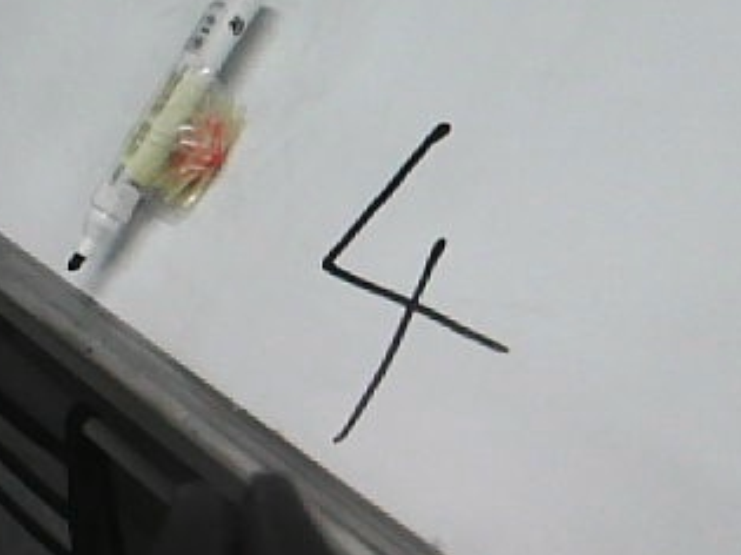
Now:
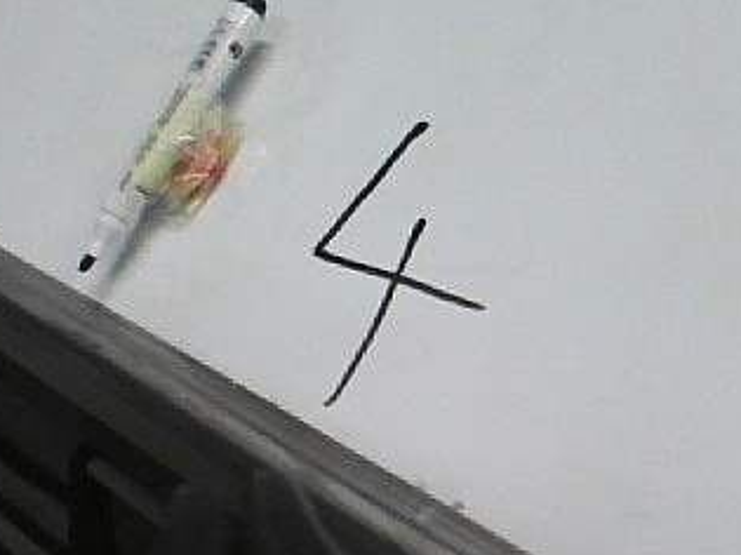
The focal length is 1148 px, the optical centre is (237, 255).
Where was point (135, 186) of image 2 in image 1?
[127, 180]
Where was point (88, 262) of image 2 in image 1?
[77, 261]
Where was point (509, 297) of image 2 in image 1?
[536, 340]
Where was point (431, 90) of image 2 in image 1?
[452, 88]
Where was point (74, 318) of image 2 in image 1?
[64, 314]
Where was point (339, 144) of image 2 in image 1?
[351, 140]
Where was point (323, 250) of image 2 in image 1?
[332, 263]
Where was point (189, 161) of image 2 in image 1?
[186, 152]
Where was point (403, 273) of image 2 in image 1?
[420, 301]
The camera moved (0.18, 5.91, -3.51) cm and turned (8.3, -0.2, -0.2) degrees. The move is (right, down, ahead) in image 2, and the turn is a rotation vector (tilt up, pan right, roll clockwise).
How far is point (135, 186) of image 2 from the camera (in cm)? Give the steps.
Same point in image 1: (127, 180)
Lens distortion: small
Corrected for the turn = (127, 180) rotated by (-8.3, 0.2, 0.2) degrees = (131, 346)
Shift in y = 346 - 186 = 160 px
Pixels from centre = 346 - 255 = 91 px
Depth = (focal length * move down - pixels from centre * move ahead) / shift = (1148 * 5.91 - 91 * (-3.51)) / 160 = (6784.68 - (-319.41)) / 160 = 7104.09 / 160 = 44.4 cm
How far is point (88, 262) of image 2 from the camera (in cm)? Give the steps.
Same point in image 1: (77, 261)
Lens distortion: small
Corrected for the turn = (77, 261) rotated by (-8.3, 0.2, 0.2) degrees = (79, 428)
Shift in y = 428 - 262 = 166 px
Pixels from centre = 428 - 255 = 173 px
Depth = (focal length * move down - pixels from centre * move ahead) / shift = (1148 * 5.91 - 173 * (-3.51)) / 166 = (6784.68 - (-607.23)) / 166 = 7391.91 / 166 = 44.5 cm
